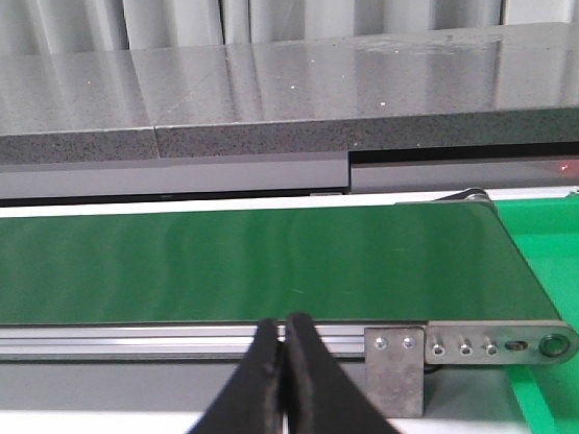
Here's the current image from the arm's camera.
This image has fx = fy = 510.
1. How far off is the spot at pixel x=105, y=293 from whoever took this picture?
~34.0cm
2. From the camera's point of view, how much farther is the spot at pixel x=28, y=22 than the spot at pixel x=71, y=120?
~56.2cm
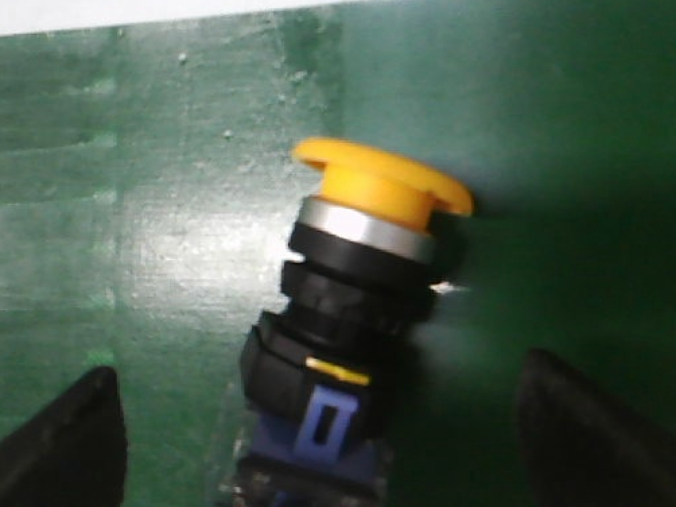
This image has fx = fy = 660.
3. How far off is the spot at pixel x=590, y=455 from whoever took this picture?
~9.2cm
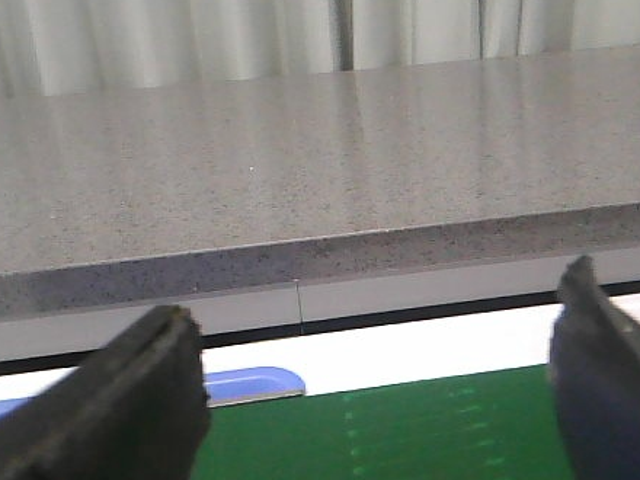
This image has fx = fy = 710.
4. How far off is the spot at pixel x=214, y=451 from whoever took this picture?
~42.8cm
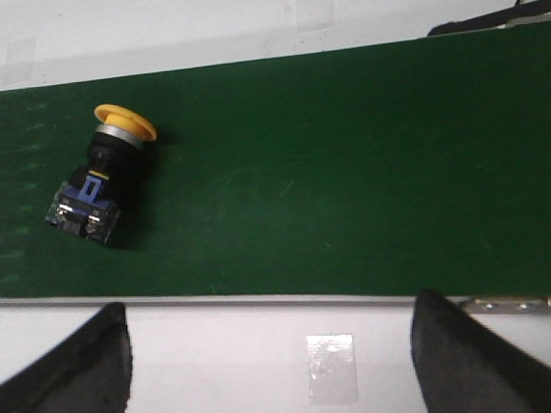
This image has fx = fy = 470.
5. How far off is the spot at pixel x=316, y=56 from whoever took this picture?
~28.8cm
